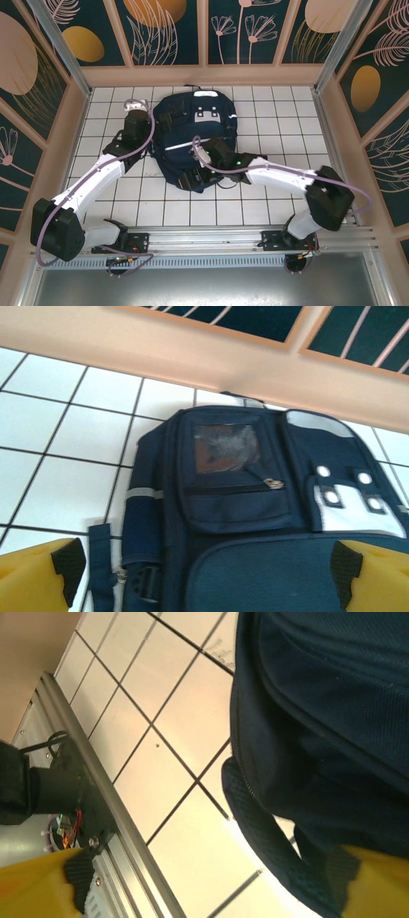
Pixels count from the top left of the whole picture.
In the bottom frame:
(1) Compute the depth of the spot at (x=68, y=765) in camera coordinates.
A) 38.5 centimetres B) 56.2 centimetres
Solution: A) 38.5 centimetres
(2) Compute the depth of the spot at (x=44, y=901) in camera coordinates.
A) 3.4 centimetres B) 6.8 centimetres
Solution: B) 6.8 centimetres
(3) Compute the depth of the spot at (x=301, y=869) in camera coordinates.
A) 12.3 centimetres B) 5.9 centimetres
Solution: A) 12.3 centimetres
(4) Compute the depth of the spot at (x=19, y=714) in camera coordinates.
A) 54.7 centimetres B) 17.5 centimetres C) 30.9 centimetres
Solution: A) 54.7 centimetres
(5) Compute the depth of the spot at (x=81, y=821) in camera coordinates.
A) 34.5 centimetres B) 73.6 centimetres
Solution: A) 34.5 centimetres
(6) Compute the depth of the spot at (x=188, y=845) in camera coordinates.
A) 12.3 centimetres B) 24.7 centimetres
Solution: B) 24.7 centimetres
